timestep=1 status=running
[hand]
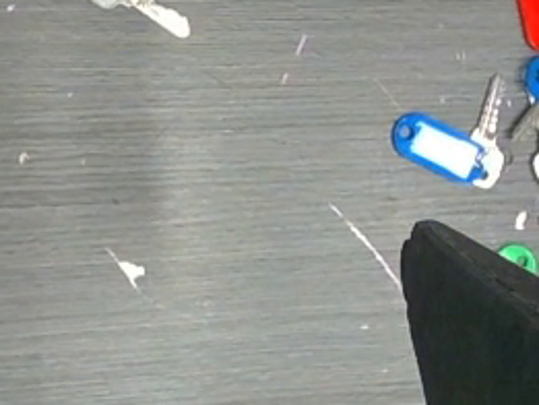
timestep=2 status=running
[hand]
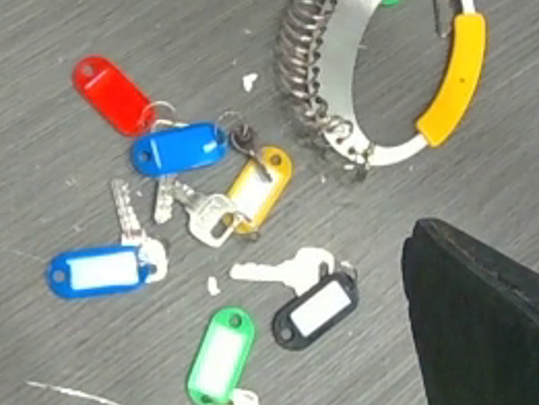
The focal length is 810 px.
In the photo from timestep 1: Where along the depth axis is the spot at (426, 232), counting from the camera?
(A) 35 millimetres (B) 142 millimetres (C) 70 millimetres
B
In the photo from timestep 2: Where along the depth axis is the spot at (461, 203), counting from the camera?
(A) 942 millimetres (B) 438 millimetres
B
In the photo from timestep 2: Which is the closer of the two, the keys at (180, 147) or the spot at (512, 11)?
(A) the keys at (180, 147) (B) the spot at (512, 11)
A
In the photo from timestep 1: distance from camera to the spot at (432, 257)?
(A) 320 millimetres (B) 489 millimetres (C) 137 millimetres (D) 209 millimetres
C
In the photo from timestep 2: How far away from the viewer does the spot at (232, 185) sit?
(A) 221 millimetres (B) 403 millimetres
B
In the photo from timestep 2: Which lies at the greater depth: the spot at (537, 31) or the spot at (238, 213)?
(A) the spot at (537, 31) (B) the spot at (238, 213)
A
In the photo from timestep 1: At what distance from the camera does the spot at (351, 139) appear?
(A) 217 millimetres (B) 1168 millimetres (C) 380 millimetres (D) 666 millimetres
C
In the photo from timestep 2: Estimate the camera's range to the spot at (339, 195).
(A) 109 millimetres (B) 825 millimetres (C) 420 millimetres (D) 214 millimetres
C
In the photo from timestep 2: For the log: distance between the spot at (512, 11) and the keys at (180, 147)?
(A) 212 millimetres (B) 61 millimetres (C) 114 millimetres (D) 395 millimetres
A
